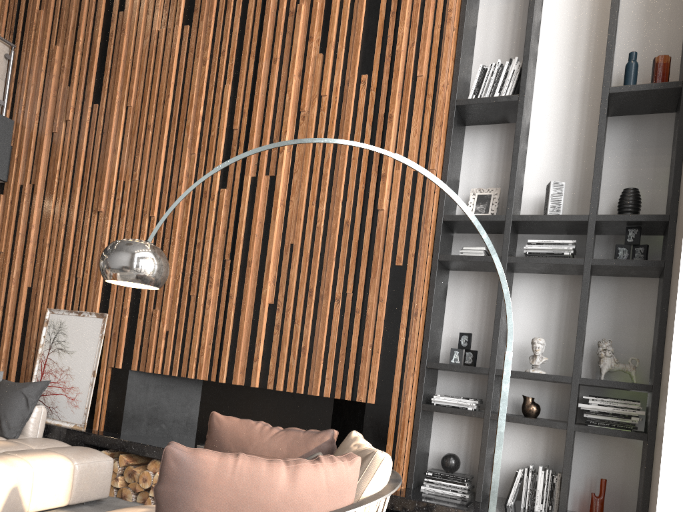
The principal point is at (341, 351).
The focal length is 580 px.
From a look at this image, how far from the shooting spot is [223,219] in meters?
4.59

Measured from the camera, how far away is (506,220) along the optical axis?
3.86 m

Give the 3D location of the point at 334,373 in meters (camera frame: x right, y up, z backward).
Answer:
(-0.05, -0.16, -4.11)

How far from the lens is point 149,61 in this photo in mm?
5025

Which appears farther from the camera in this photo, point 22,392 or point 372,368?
point 22,392

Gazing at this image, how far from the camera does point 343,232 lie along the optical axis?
13.6ft

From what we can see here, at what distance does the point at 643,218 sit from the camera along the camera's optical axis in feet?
11.6

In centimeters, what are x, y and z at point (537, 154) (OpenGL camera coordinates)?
(139, 140, -415)

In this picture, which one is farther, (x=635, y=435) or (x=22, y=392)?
(x=22, y=392)

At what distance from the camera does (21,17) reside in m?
5.77

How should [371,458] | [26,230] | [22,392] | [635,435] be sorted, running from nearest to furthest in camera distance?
[371,458] < [635,435] < [22,392] < [26,230]

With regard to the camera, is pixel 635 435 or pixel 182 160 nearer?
pixel 635 435

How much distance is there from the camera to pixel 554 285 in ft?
13.2

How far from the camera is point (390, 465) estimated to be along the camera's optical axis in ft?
7.98

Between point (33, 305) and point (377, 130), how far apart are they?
353cm

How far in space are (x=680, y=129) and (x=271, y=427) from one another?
9.82ft

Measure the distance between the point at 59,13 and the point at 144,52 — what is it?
4.18 ft

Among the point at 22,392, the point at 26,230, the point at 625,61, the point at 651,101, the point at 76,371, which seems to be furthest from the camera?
the point at 26,230

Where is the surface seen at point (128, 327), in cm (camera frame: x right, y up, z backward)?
(-179, 20, -491)

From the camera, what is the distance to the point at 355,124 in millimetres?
4205

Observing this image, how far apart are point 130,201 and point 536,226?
334 centimetres

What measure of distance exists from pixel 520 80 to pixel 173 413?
370cm

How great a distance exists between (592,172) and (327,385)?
7.67ft
